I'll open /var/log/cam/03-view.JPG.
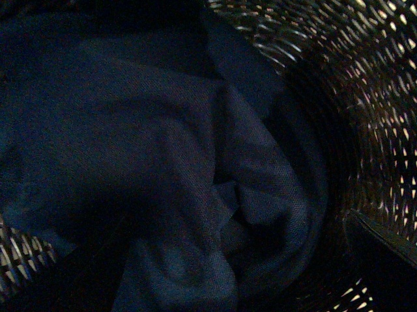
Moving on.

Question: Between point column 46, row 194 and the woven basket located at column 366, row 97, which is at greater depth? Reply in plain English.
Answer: Between point column 46, row 194 and the woven basket located at column 366, row 97, the more distant from the lens is the woven basket located at column 366, row 97.

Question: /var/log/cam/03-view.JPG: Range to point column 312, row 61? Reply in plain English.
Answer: By my estimate, point column 312, row 61 is 9.4 inches from the camera.

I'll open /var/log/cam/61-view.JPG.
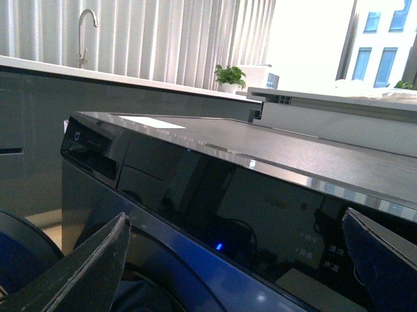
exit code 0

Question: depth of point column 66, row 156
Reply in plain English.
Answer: The estimated depth of point column 66, row 156 from the camera is 19.2 inches.

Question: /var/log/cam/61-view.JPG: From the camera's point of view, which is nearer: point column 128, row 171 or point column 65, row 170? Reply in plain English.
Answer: Depth-wise, of point column 128, row 171 and point column 65, row 170, the nearer is point column 128, row 171.

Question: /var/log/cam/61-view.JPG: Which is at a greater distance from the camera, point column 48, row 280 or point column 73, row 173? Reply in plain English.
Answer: Seen from the camera, of point column 48, row 280 and point column 73, row 173 the further one is point column 73, row 173.

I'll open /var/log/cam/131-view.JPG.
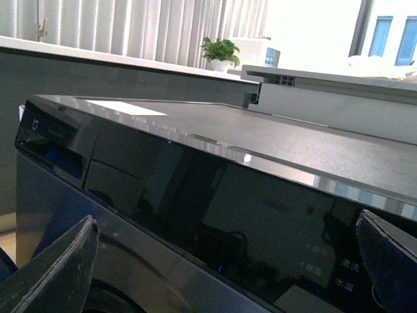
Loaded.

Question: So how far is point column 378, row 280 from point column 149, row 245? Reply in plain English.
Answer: Measured in 3D, the distance from point column 378, row 280 to point column 149, row 245 is 10.9 inches.

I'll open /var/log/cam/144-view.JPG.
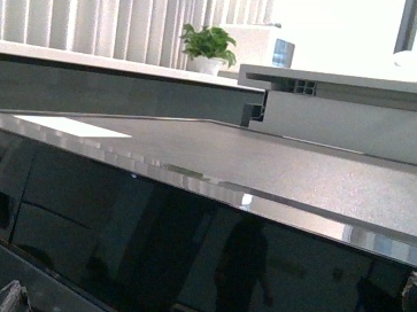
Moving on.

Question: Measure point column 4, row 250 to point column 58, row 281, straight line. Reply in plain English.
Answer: Point column 4, row 250 and point column 58, row 281 sit about 2.9 inches from each other.

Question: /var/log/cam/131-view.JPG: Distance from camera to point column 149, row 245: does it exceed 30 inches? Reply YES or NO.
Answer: NO.

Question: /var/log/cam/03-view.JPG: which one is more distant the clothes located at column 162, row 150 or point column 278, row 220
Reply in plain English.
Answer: Measured from the camera, the farther of the clothes located at column 162, row 150 and point column 278, row 220 is point column 278, row 220.

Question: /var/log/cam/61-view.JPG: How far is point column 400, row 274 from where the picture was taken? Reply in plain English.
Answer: The camera sees point column 400, row 274 at a depth of 2.8 inches.

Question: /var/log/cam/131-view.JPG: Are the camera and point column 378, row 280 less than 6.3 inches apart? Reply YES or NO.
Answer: YES.

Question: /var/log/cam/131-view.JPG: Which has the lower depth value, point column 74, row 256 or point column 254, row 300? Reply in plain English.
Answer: Checking point column 74, row 256 against point column 254, row 300, the one with less depth is point column 74, row 256.

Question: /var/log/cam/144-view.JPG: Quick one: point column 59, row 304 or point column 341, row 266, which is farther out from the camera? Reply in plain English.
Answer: Between point column 341, row 266 and point column 59, row 304, the one lying at greater depth is point column 59, row 304.

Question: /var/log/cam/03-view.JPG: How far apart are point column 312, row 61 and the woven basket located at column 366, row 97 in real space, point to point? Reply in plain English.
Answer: The distance of point column 312, row 61 from the woven basket located at column 366, row 97 is about 2.3 inches.

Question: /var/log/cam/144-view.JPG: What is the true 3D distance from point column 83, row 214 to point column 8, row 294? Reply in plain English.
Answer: The Euclidean distance from point column 83, row 214 to point column 8, row 294 measures 10.4 inches.

